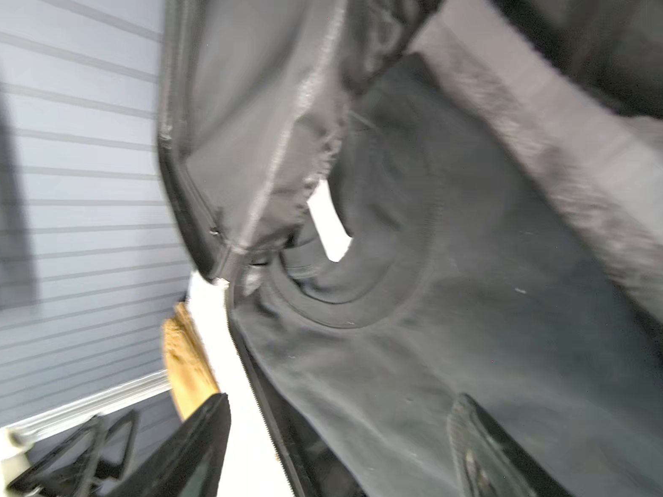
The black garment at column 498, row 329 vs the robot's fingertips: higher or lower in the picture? higher
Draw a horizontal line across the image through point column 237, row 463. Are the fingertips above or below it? above
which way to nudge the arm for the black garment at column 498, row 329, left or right right
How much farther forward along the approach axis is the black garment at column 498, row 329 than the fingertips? approximately 1.7 in
